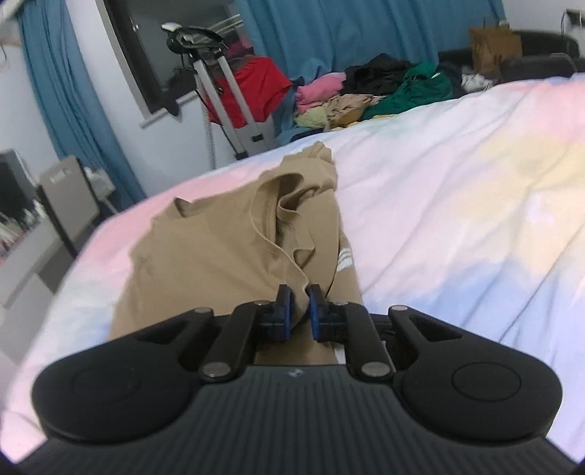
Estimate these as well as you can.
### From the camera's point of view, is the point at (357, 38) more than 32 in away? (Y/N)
Y

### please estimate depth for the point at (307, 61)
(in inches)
Somewhere near 46.0 in.

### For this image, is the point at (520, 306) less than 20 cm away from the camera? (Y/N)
Y

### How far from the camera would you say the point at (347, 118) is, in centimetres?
94.9 cm from the camera.

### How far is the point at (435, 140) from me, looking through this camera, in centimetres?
30.5 cm from the camera.

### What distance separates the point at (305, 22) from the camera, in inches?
Roughly 41.9 in from the viewpoint.

